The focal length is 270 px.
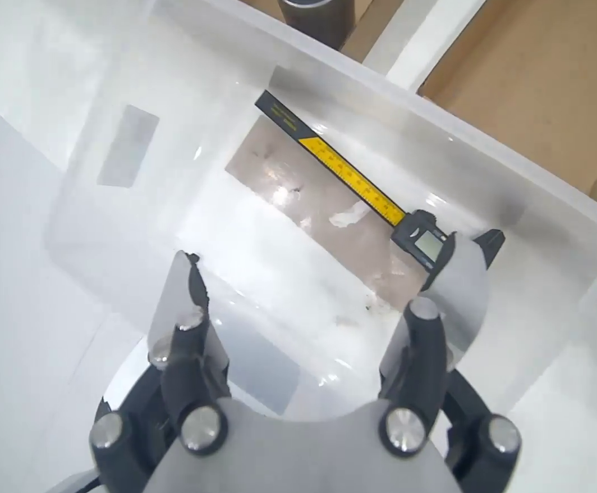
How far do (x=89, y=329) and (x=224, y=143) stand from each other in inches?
45.20

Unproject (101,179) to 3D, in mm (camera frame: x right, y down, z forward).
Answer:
(-139, -47, 189)

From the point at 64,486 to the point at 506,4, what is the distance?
2.460 feet

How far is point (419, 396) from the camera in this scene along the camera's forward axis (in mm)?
64

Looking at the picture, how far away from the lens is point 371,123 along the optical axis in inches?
8.36

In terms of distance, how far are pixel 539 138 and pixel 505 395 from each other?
7.56 inches

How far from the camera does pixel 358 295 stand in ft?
0.773

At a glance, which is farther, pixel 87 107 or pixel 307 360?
pixel 87 107

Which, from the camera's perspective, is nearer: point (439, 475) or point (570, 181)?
point (439, 475)

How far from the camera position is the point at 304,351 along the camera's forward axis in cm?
25.1

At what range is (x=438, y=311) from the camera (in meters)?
0.083

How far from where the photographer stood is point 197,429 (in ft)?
0.183

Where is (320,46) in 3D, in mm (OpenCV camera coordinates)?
(11, -101, 133)

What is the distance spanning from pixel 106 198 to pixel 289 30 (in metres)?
0.172

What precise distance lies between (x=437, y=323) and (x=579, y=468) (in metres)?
0.311

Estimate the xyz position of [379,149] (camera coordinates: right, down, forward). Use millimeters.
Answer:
(68, -80, 219)

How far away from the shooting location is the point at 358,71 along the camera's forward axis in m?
0.131

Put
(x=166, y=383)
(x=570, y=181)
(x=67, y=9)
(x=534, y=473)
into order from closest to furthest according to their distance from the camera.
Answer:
(x=166, y=383), (x=570, y=181), (x=534, y=473), (x=67, y=9)

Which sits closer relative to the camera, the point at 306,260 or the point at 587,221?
the point at 587,221

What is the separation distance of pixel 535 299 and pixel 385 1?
0.223 metres

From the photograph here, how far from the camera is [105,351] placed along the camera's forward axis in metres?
1.010

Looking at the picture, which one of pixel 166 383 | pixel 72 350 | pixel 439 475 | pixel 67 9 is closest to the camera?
pixel 439 475

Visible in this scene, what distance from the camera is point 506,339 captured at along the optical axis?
6.54 inches
